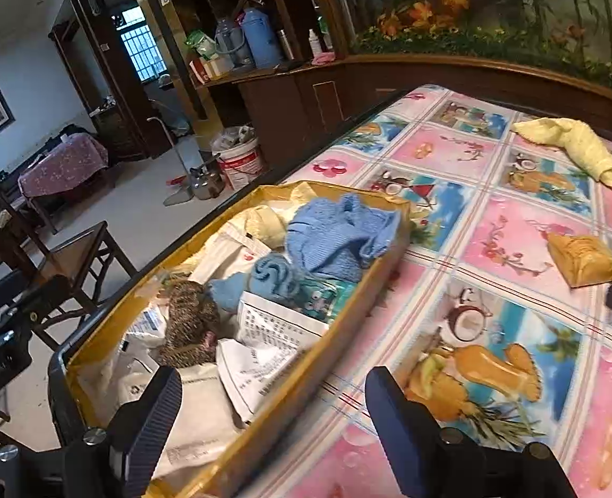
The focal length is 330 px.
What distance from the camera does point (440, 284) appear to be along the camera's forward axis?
9.88 inches

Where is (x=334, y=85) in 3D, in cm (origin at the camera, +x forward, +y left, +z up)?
(140.5, -14.7, 77.0)

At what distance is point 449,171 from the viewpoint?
0.376 m

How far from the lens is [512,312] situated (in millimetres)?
214

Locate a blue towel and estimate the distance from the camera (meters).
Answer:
(341, 233), 0.242 meters

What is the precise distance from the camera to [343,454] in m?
0.168

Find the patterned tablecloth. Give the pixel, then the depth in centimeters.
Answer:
(516, 223), 28.3 centimeters

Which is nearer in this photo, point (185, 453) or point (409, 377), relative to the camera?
point (185, 453)

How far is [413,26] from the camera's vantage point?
3.493 ft

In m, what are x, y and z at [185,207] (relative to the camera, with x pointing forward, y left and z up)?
(2.137, 0.819, 0.296)

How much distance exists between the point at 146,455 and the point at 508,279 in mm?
275

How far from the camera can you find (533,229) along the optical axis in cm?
27.1

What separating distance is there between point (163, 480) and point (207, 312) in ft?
0.407

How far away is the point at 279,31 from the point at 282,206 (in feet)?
4.999

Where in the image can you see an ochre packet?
(585, 257)

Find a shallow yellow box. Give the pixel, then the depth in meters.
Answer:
[224, 467], 0.133 meters

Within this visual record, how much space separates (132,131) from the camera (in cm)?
321.8

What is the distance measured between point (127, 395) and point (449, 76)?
1378 mm

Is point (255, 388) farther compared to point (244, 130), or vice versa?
point (244, 130)

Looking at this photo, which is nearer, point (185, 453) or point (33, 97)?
point (185, 453)

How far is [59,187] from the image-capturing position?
105.82 inches
